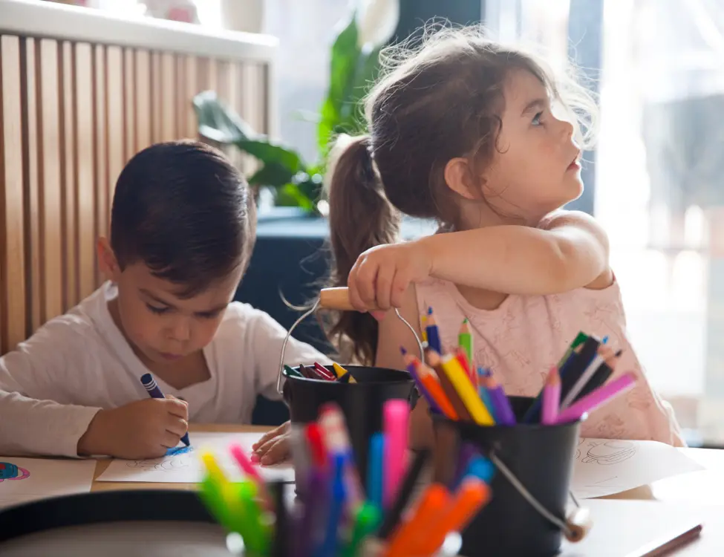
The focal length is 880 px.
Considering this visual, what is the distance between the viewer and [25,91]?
1.17m

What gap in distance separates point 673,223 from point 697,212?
7 cm

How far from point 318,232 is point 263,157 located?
319mm

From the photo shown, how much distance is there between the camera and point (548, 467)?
1.80 ft

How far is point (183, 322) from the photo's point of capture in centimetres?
106

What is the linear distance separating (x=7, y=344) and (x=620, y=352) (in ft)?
2.86

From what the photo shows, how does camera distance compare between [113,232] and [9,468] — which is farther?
[113,232]

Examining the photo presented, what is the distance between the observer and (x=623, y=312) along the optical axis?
3.61 ft

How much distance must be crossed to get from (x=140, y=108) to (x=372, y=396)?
3.13 feet

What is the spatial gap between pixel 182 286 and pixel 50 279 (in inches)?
12.1

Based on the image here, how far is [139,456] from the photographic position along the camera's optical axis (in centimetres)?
84

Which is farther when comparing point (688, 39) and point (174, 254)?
point (688, 39)

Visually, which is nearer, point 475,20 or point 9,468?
point 9,468

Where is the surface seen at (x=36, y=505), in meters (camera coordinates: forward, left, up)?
(0.52, 0.19, -0.13)

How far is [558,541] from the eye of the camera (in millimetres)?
567

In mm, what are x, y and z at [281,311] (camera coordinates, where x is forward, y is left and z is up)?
(1477, 135, -55)

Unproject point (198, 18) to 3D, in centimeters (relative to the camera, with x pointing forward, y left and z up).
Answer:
(180, 33, 53)

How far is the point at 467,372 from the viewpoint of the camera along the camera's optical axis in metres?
0.60

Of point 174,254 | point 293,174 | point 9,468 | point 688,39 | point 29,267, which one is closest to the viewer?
point 9,468

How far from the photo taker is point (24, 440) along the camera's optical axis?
87 centimetres

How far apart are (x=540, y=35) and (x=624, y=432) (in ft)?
5.44

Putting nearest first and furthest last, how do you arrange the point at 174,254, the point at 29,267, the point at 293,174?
the point at 174,254
the point at 29,267
the point at 293,174

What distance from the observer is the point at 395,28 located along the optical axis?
245 cm
